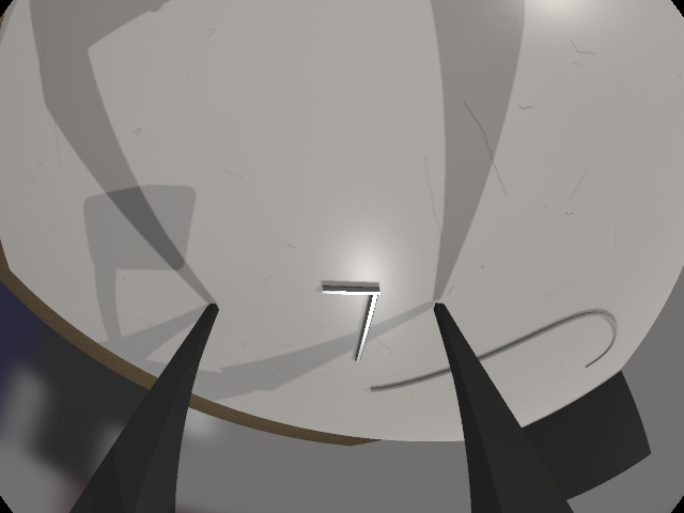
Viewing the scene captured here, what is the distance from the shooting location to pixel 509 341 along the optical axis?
0.511 ft

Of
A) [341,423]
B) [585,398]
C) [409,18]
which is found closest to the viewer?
[409,18]

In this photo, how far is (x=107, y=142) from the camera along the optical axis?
0.201ft

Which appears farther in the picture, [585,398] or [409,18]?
[585,398]

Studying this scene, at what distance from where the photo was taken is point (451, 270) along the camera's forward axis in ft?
0.35

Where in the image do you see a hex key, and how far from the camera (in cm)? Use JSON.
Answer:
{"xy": [369, 309], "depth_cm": 11.7}

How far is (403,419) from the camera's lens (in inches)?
10.75

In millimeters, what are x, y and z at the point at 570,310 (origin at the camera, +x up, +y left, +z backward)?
(-41, -171, -139)

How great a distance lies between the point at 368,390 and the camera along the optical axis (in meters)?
0.19

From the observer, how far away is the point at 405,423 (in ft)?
0.96

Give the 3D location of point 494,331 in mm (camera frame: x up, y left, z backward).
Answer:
(-49, -99, -144)

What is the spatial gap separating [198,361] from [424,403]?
0.23 metres

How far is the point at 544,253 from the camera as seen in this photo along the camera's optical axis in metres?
0.10

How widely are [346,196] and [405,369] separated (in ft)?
0.45

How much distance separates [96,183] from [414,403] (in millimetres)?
296

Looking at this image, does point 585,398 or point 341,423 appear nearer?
point 341,423

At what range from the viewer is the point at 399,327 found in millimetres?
132

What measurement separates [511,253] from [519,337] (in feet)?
0.32
